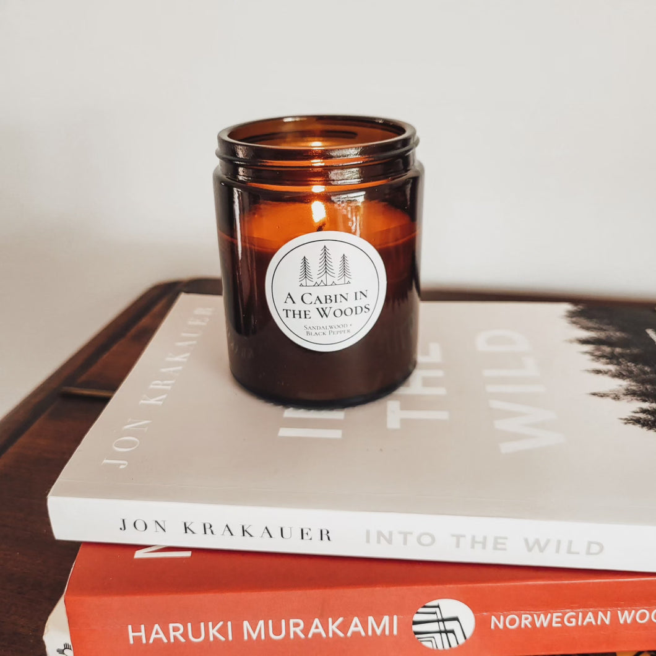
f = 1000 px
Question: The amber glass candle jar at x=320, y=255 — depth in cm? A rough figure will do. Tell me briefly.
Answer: The depth is 31 centimetres.

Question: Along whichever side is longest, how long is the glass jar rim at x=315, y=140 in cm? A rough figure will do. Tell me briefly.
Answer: 7 centimetres or so.

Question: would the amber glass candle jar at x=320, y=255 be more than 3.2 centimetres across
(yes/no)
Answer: yes

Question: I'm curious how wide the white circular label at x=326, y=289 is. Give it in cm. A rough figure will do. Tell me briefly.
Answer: About 4 centimetres, judging by the image.

